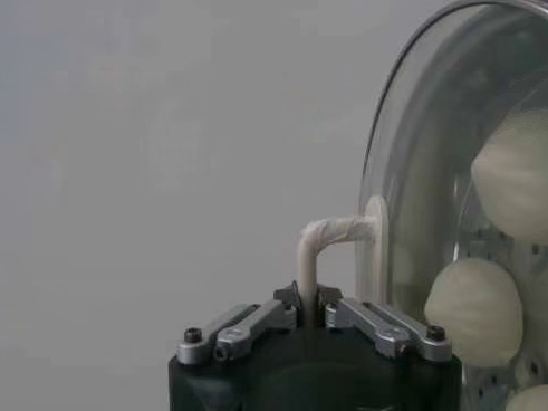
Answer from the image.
distance between the spot at pixel (207, 94) and the spot at pixel (284, 93) (cm):
11
the spot at pixel (539, 123) or the spot at pixel (284, 93) farther away:
spot at pixel (284, 93)
the spot at pixel (207, 94) camera distance (cm):
55
viewer distance to the spot at pixel (96, 238) (cm):
52
est. distance the spot at pixel (539, 123) to the spot at pixel (294, 225) (cm):
37
the spot at pixel (8, 391) observed depth (cm):
50
